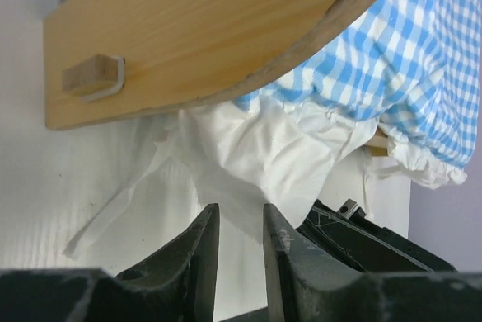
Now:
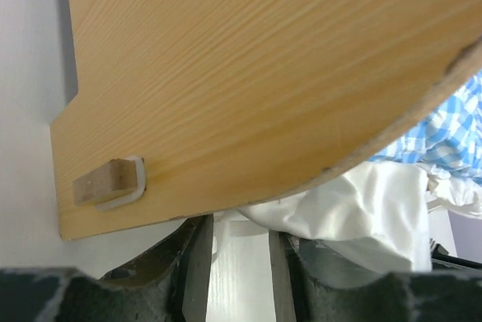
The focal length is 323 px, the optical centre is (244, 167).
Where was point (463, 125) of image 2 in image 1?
[425, 94]
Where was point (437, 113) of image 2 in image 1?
[396, 76]
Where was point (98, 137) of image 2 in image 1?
[88, 37]
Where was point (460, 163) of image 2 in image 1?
[417, 130]
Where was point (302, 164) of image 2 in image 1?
[235, 71]
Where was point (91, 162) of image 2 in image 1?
[80, 59]
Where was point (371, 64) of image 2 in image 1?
[287, 2]
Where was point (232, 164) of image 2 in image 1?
[190, 68]
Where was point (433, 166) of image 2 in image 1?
[393, 128]
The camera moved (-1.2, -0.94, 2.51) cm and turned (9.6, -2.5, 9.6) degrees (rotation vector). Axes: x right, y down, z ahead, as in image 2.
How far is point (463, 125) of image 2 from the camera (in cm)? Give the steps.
Match in image 1: (425, 94)
Lens distortion: small
With the camera's turn undone = (425, 94) rotated by (-9.6, 2.5, -9.6) degrees = (428, 118)
Shift in x = 428 − 463 = -35 px
Pixels from centre = 428 − 244 = 184 px
Depth = (focal length × move right − pixels from centre × move ahead) ÷ shift = (323 × (-1.2) − 184 × 2.51) ÷ (-35) = (-387.6 − 461.84) ÷ (-35) = -849.44 ÷ (-35) = 24.3 cm
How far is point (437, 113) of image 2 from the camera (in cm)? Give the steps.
Match in image 1: (396, 76)
Lens distortion: small
With the camera's turn undone = (396, 76) rotated by (-9.6, 2.5, -9.6) degrees = (395, 106)
Shift in x = 395 − 437 = -42 px
Pixels from centre = 395 − 244 = 151 px
Depth = (focal length × move right − pixels from centre × move ahead) ÷ shift = (323 × (-1.2) − 151 × 2.51) ÷ (-42) = (-387.6 − 379.01) ÷ (-42) = -766.61 ÷ (-42) = 18.3 cm
